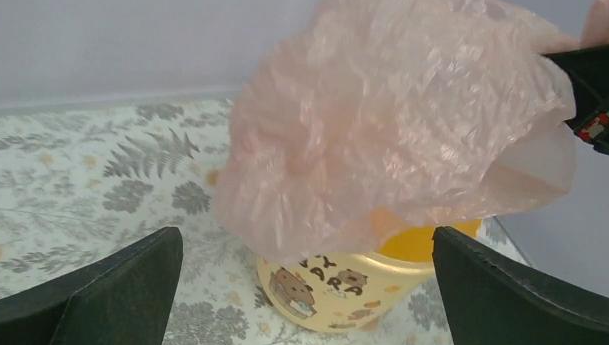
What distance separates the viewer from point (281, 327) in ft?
1.902

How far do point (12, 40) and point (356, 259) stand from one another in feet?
1.823

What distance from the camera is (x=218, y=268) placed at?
0.607 metres

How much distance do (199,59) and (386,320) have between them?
1.745 feet

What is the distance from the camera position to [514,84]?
0.862 ft

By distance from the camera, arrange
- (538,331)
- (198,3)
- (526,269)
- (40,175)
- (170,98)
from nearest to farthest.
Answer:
(538,331) → (526,269) → (40,175) → (198,3) → (170,98)

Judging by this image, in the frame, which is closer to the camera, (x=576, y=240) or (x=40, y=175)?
(x=40, y=175)

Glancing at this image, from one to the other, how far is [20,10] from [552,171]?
64.9 centimetres

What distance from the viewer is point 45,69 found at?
650 mm

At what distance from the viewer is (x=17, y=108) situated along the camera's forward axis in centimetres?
67.2

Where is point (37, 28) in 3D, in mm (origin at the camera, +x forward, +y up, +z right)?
(599, 198, -367)

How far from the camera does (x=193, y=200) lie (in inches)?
26.15

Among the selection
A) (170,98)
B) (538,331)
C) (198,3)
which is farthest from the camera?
(170,98)

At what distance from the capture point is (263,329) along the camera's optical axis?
57.1cm

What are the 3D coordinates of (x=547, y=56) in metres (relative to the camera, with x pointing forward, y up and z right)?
(0.303, 0.083, 0.175)

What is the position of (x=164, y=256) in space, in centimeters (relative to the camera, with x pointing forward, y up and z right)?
(13.2, -2.6, -4.3)

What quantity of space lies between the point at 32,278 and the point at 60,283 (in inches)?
20.69

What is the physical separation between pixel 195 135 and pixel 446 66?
0.555 meters

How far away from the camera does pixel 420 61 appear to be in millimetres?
266

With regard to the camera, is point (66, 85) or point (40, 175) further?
point (66, 85)

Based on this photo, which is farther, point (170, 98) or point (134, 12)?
point (170, 98)

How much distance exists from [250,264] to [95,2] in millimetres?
428

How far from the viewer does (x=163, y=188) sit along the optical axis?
662 mm
